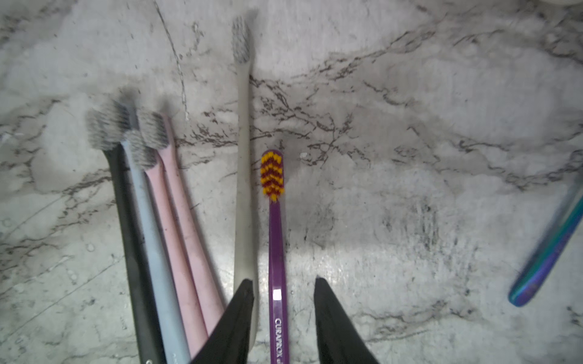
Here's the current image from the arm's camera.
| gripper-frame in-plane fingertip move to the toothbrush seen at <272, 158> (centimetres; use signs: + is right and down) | (-0.8, -4.3) |
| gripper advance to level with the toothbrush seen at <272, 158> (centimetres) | 5.1 |
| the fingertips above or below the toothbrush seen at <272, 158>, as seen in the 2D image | below |
